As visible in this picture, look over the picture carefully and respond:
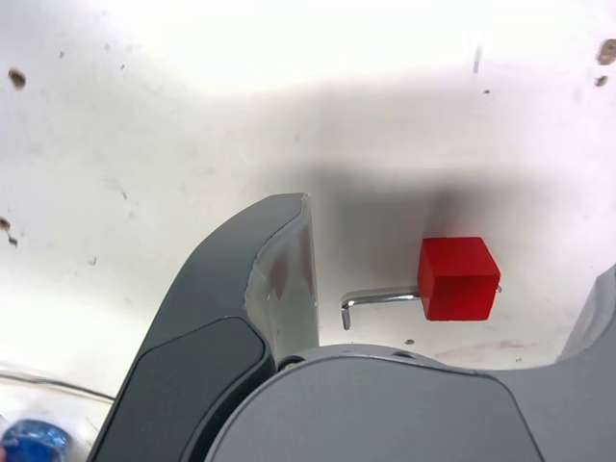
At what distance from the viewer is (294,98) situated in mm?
210

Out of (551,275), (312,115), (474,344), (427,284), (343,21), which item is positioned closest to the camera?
(343,21)

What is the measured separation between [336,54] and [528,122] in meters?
0.114

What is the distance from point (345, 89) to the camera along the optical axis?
20.5 cm

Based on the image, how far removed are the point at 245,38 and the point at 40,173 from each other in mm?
166

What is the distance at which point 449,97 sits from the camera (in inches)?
8.01

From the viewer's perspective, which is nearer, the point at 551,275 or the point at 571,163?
the point at 571,163

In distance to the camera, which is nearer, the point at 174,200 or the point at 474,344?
the point at 174,200

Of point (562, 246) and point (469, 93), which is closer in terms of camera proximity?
point (469, 93)

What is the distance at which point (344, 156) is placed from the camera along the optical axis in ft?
0.743

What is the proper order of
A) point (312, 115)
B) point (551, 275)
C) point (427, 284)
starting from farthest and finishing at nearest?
point (551, 275)
point (427, 284)
point (312, 115)

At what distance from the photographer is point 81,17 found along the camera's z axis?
7.60 inches

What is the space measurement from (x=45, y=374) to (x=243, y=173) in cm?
32.7

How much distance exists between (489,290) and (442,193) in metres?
0.065

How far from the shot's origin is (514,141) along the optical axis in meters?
0.214

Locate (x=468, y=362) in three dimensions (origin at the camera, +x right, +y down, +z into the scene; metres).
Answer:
(0.142, 0.114, 0.326)

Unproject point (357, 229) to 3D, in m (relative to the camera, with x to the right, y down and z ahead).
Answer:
(0.036, -0.001, 0.256)

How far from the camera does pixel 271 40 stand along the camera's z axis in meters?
0.193

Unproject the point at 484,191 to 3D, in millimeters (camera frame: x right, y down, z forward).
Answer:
(112, -25, 233)

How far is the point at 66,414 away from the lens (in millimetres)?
424

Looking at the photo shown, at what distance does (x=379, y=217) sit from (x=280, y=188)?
6.8 centimetres

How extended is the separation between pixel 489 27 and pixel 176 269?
0.829ft

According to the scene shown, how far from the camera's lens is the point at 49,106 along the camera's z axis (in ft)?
0.725
